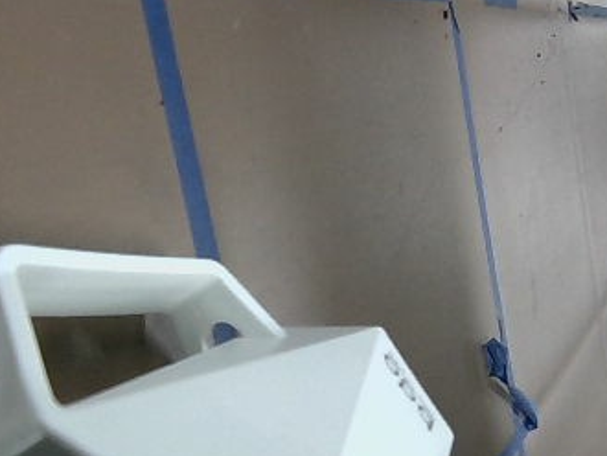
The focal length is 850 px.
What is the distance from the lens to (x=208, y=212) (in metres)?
0.24

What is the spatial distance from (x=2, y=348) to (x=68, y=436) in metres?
0.03

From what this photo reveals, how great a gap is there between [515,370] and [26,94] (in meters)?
0.35

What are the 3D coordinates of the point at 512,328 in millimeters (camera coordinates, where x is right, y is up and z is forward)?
(116, -56, 471)

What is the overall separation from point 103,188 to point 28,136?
0.079 feet

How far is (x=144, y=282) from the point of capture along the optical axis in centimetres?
19.0

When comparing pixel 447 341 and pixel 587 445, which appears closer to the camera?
pixel 447 341

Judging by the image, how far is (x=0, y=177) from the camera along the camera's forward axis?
0.18m

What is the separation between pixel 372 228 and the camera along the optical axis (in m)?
0.33

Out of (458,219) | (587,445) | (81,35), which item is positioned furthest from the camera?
(587,445)

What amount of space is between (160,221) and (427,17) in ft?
0.74

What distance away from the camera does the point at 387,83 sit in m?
0.35

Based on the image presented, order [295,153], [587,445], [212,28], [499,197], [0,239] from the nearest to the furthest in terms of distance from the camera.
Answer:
[0,239], [212,28], [295,153], [499,197], [587,445]

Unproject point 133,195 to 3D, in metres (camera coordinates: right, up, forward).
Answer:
(-0.042, 0.008, 0.212)

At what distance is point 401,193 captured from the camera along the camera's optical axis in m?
0.36

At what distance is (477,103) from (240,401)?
0.34 m

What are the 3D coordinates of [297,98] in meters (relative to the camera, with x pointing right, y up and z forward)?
(-0.002, 0.043, 0.288)

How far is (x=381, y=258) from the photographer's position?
33.4 cm

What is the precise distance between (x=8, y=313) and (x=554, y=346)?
460 millimetres

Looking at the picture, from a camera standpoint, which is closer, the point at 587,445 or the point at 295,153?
the point at 295,153

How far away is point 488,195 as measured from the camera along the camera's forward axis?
1.502ft

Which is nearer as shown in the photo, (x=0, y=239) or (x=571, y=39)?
(x=0, y=239)

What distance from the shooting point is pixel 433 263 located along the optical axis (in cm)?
37.9
